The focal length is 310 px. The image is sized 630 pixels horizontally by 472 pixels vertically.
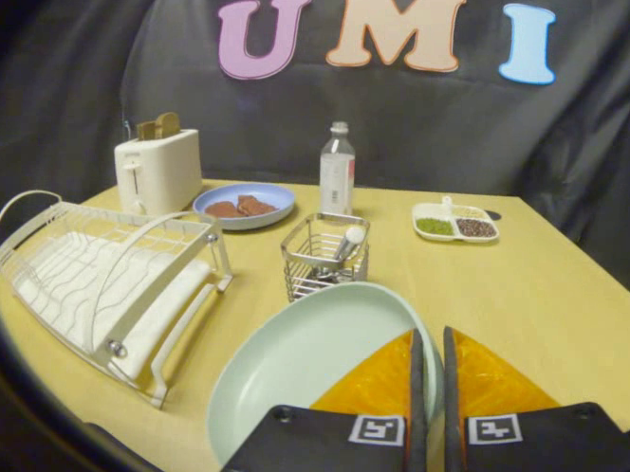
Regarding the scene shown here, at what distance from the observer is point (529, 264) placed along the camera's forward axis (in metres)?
0.402

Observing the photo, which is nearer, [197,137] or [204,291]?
[204,291]

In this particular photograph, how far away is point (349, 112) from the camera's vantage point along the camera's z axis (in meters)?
0.766

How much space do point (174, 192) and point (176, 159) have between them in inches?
2.90

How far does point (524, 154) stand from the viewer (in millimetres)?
665

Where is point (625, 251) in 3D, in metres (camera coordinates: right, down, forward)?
(0.863, 0.080, 0.557)

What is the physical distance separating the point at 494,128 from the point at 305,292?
0.711 meters

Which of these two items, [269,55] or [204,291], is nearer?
[204,291]

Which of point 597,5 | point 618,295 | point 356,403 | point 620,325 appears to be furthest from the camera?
point 597,5

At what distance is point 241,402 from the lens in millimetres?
198

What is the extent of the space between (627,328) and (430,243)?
0.356 meters

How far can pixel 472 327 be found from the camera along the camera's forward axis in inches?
12.07

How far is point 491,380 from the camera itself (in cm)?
8.6

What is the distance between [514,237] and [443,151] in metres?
0.374

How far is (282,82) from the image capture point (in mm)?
770

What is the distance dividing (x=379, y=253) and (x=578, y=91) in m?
0.770

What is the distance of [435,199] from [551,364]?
0.548 meters

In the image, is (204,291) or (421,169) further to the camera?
(421,169)

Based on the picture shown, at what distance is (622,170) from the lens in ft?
1.834

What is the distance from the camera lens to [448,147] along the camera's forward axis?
0.738 metres

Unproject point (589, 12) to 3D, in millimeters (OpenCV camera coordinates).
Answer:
(720, -793, 403)

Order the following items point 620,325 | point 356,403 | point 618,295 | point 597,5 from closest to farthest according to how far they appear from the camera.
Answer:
point 356,403 → point 620,325 → point 618,295 → point 597,5

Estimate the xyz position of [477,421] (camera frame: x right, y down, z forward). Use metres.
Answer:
(0.036, 0.059, 0.061)
